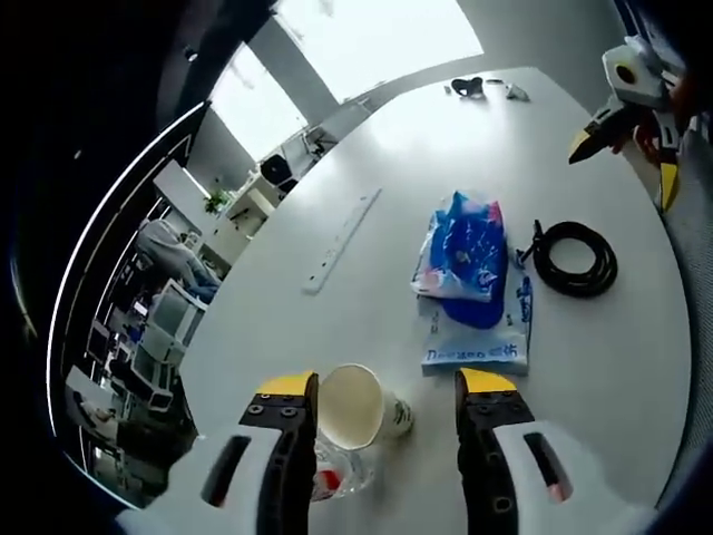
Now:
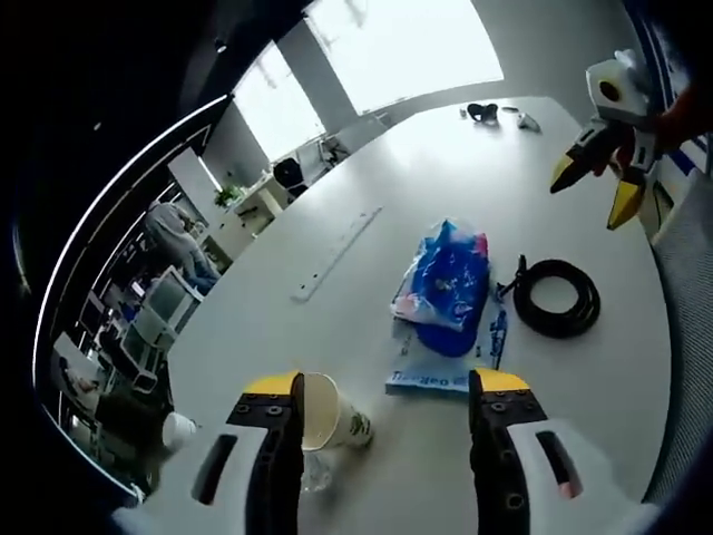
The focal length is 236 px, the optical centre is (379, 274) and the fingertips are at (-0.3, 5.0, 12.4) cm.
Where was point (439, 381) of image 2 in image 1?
[476, 355]
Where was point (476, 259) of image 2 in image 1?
[492, 227]
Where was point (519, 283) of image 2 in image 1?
[539, 247]
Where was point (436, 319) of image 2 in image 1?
[463, 292]
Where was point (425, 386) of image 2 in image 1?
[462, 361]
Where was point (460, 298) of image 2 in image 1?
[483, 267]
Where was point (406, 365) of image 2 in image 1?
[438, 342]
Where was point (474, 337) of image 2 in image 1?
[501, 306]
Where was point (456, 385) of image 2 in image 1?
[493, 356]
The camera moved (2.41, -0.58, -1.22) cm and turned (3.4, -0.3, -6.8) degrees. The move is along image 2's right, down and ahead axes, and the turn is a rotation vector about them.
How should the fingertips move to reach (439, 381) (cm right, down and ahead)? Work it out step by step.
Match in image 1: (476, 355)
Lens distortion: too large to triangulate
Estimated depth ≈ 21.2 cm
Right of the camera ≈ 6.0 cm
Down from the camera ≈ 10.6 cm
From the fingertips = (right, down, depth) − fingertips = (6.0, 10.6, 21.2) − (-0.3, 5.0, 12.4) = (6.3, 5.6, 8.8) cm
Is that point where the fingertips would close? no
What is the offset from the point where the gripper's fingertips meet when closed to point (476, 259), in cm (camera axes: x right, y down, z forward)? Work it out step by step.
Match in image 1: (492, 227)
Lens distortion: too large to triangulate
Estimated depth ≈ 27.4 cm
Right of the camera ≈ 12.0 cm
Down from the camera ≈ -1.9 cm
From the fingertips = (right, down, depth) − fingertips = (12.0, -1.9, 27.4) − (-0.3, 5.0, 12.4) = (12.3, -6.9, 15.0) cm
Is that point where the fingertips would close? no
